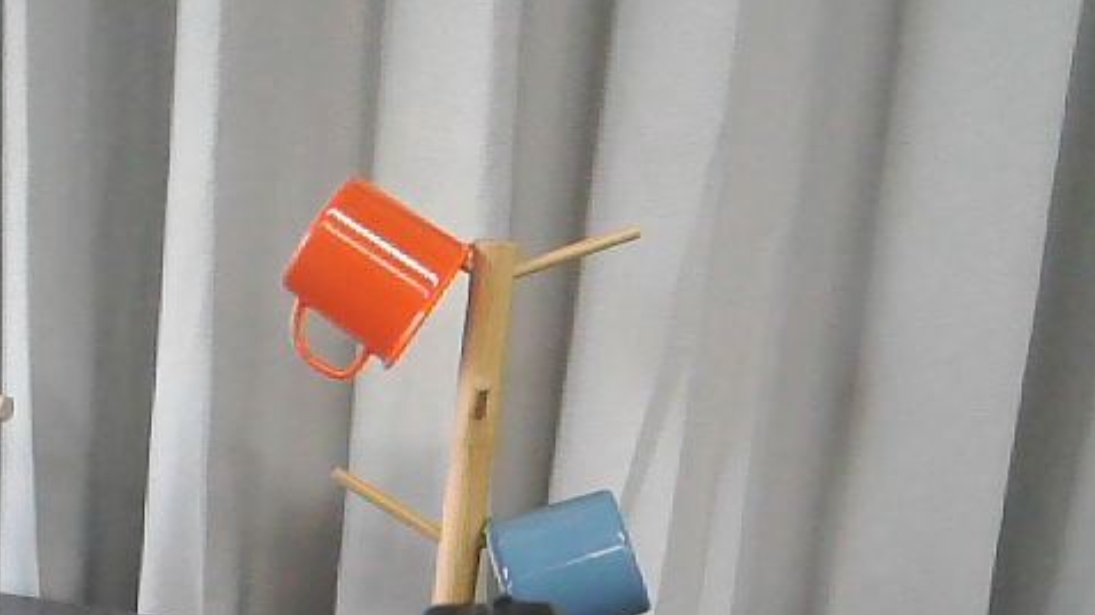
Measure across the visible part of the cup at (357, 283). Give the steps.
Physical size ~ 6.6 cm
Edge pixels: (301, 246), (418, 324)
Apparent size = sqrt((418 - 301)**2 + (324 - 246)**2) = 141 px
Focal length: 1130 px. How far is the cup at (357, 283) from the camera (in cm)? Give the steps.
Depth = focal length * physical size / apparent size = 1130 * 6.6 / 141 = 52.9 cm
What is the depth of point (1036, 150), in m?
0.62
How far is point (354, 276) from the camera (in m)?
0.53
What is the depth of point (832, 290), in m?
0.68
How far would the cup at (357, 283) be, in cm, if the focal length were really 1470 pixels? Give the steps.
Depth = focal length * physical size / apparent size = 1470 * 6.6 / 141 = 68.8 cm
